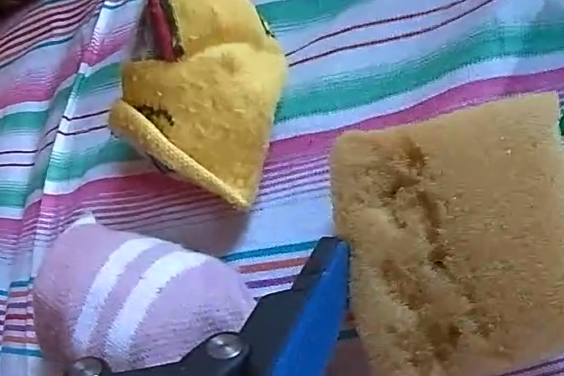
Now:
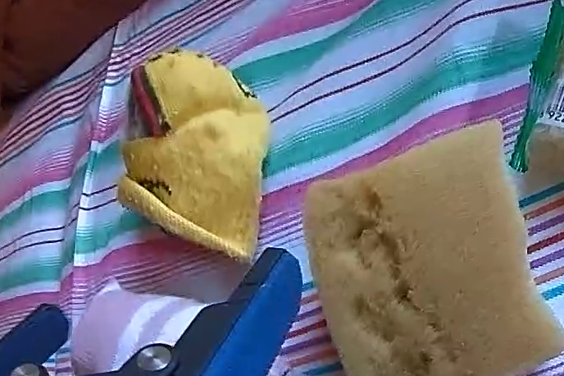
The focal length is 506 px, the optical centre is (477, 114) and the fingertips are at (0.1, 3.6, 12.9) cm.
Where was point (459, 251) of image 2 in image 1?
[505, 220]
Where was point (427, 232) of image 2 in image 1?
[473, 197]
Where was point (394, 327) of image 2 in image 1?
[424, 295]
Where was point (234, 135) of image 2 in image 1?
[251, 72]
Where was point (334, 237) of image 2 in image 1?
[365, 192]
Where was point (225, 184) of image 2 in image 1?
[235, 122]
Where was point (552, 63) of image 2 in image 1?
out of view
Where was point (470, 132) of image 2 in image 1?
[523, 101]
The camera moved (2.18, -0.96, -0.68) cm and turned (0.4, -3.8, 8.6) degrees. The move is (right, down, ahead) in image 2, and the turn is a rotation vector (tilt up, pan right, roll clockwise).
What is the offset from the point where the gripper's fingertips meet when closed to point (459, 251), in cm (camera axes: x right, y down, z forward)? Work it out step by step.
Same point in image 1: (505, 220)
Lens distortion: small
With the camera's turn undone = (505, 220) rotated by (-0.4, 3.8, -8.6) degrees = (555, 216)
Parallax in x = 555 - 459 = 96 px
Pixels from centre = 555 - 477 = 78 px
Depth = (focal length * move right - pixels from centre * move ahead) / parallax = (506 * 2.18 - 78 * (-0.68)) / 96 = (1103.08 - (-53.04)) / 96 = 1156.12 / 96 = 12.0 cm
Right of the camera = (x - centre x) * depth / focal length = (459 - 477) * 12.0 / 506 = -0.4 cm
Down from the camera = (y - centre y) * depth / focal length = (251 - 114) * 12.0 / 506 = 3.2 cm
Offset = (right, down, depth) - fingertips = (-0.4, 3.2, 12.0) - (0.1, 3.6, 12.9) = (-0.5, -0.4, -0.9) cm
Between the fingers? yes
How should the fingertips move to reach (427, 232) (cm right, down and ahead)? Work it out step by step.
Same point in image 1: (473, 197)
Lens distortion: small
With the camera's turn undone = (473, 197) rotated by (-0.4, 3.8, -8.6) degrees = (519, 198)
Parallax in x = 519 - 427 = 92 px
Pixels from centre = 519 - 477 = 42 px
Depth = (focal length * move right - pixels from centre * move ahead) / parallax = (506 * 2.18 - 42 * (-0.68)) / 92 = (1103.08 - (-28.56)) / 92 = 1131.64 / 92 = 12.3 cm
Right of the camera = (x - centre x) * depth / focal length = (427 - 477) * 12.3 / 506 = -1.2 cm
Down from the camera = (y - centre y) * depth / focal length = (232 - 114) * 12.3 / 506 = 2.9 cm
Offset = (right, down, depth) - fingertips = (-1.2, 2.9, 12.3) - (0.1, 3.6, 12.9) = (-1.3, -0.7, -0.6) cm
Between the fingers? yes
